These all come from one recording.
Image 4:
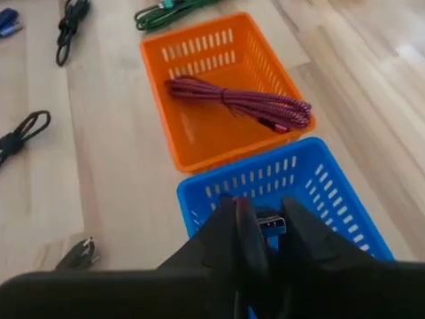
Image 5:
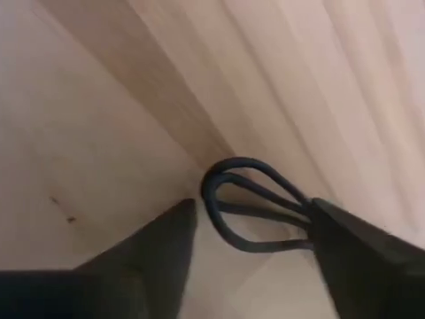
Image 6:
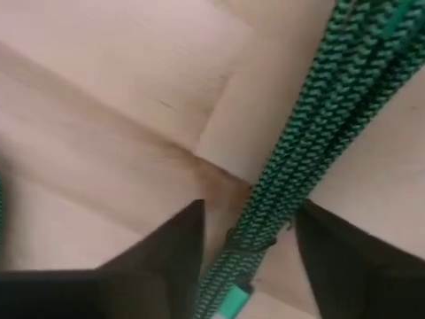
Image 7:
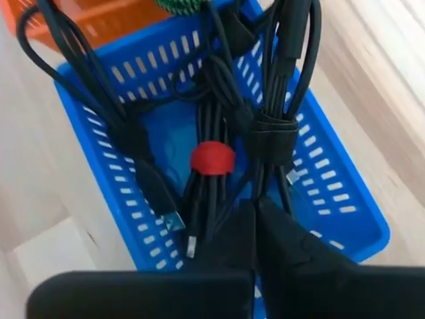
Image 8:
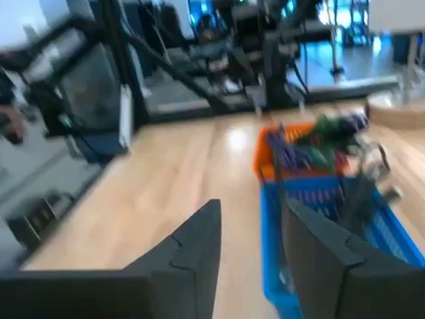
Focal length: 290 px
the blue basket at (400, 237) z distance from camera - 22 centimetres
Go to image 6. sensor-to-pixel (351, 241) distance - 7 centimetres
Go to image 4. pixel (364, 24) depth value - 34 centimetres
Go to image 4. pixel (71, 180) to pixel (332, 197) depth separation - 8 centimetres
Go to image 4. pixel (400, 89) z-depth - 29 centimetres
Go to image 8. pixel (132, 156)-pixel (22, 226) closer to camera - pixel (22, 226)
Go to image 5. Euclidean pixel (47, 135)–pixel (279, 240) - 9 centimetres
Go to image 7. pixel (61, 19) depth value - 13 centimetres
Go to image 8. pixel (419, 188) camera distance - 35 centimetres
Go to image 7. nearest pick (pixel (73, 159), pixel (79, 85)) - pixel (79, 85)
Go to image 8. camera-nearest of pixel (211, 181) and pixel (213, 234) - pixel (213, 234)
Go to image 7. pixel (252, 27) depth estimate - 15 centimetres
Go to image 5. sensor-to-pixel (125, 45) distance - 9 centimetres
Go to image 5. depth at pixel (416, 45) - 13 centimetres
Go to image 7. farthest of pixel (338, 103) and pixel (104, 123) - pixel (338, 103)
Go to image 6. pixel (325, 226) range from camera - 8 centimetres
